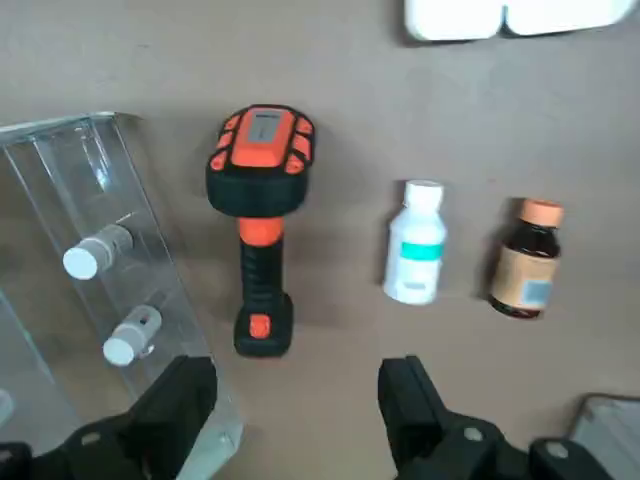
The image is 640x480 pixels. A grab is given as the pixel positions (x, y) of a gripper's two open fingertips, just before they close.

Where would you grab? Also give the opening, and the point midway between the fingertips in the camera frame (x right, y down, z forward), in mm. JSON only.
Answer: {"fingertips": [[473, 282], [561, 231]], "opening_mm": 86, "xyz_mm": [173, 12, 345]}

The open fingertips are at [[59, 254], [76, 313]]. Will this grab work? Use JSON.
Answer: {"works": false, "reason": "misses"}

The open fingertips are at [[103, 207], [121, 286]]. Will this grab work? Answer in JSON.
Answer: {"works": true}

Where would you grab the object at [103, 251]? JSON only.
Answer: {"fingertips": [[81, 226], [122, 272]]}

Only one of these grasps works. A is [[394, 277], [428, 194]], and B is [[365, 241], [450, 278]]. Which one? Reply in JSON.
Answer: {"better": "B", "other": "too_narrow"}

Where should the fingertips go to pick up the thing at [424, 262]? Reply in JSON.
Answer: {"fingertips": [[376, 233], [449, 239]]}

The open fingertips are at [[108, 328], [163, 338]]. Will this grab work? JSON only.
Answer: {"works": true}

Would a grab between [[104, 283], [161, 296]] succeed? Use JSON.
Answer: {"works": false, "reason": "misses"}

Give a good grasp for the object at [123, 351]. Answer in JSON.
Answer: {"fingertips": [[111, 315], [159, 347]]}

